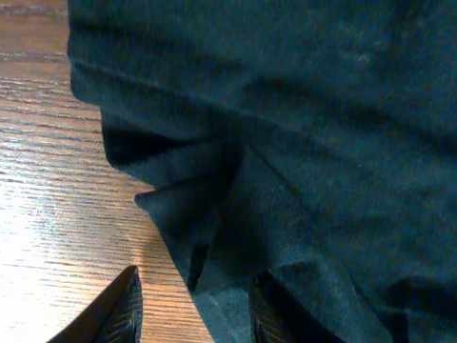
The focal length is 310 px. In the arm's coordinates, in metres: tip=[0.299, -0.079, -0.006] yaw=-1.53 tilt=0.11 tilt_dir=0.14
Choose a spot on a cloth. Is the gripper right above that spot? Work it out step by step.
Cloth: pixel (301, 112)
Where the gripper would land: (193, 275)
Error right in the image ≈ 0.027 m
Error up in the image ≈ 0.052 m
Image right, in the arm's axes = (cos(yaw), sin(yaw)) = (cos(-1.53), sin(-1.53)) = (0.041, -0.999)
Image up, in the arm's axes = (-sin(yaw), cos(yaw)) = (0.999, 0.041)
Move = error right × image right + error up × image up = 0.027 × (0.041, -0.999) + 0.052 × (0.999, 0.041) = (0.053, -0.025) m
Target = tip + move = (0.299, -0.079) + (0.053, -0.025) = (0.352, -0.104) m
Distance to move = √(0.053² + (-0.025)²) = 0.059 m
Lined up (within 0.02 m)? 0.059 ≥ 0.02, so no
